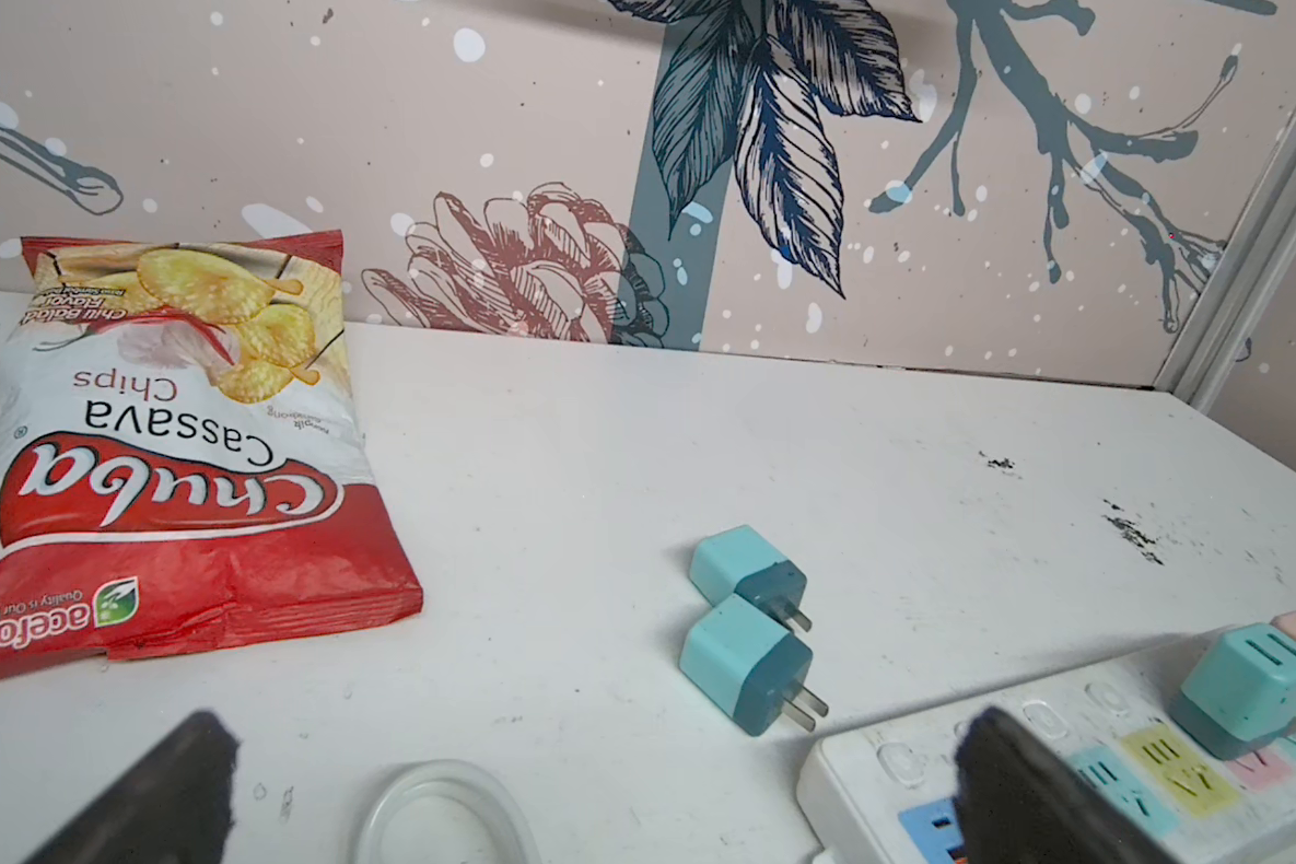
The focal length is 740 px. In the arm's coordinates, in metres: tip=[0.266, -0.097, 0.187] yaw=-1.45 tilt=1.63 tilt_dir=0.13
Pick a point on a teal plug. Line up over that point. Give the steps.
Teal plug: pixel (745, 660)
Spot straight below the gripper: below the image
Gap right in the image ~ 0.099 m
Gap up in the image ~ 0.172 m
Image right, in the arm's axes = (cos(yaw), sin(yaw)) = (cos(-1.45), sin(-1.45)) = (0.121, -0.993)
Image up, in the arm's axes = (-sin(yaw), cos(yaw)) = (0.993, 0.121)
Move = gap right * image right + gap up * image up = 0.099 * (0.121, -0.993) + 0.172 * (0.993, 0.121) = (0.183, -0.077) m
Target = tip + move = (0.266, -0.097) + (0.183, -0.077) = (0.449, -0.174) m
Distance to move = sqrt(0.183**2 + (-0.077)**2) = 0.199 m
Lined up before the move (within 0.02 m)? 0.199 >= 0.02, so no
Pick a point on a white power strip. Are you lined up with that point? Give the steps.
White power strip: pixel (1219, 810)
Spot straight below the gripper: below the image
Gap right in the image ~ 0.287 m
Gap up in the image ~ 0.130 m
Image right, in the arm's axes = (cos(yaw), sin(yaw)) = (cos(-1.45), sin(-1.45)) = (0.121, -0.993)
Image up, in the arm's axes = (-sin(yaw), cos(yaw)) = (0.993, 0.121)
Move = gap right * image right + gap up * image up = 0.287 * (0.121, -0.993) + 0.130 * (0.993, 0.121) = (0.164, -0.269) m
Target = tip + move = (0.266, -0.097) + (0.164, -0.269) = (0.430, -0.366) m
Distance to move = sqrt(0.164**2 + (-0.269)**2) = 0.315 m
Lined up (within 0.02 m)? 0.315 >= 0.02, so no
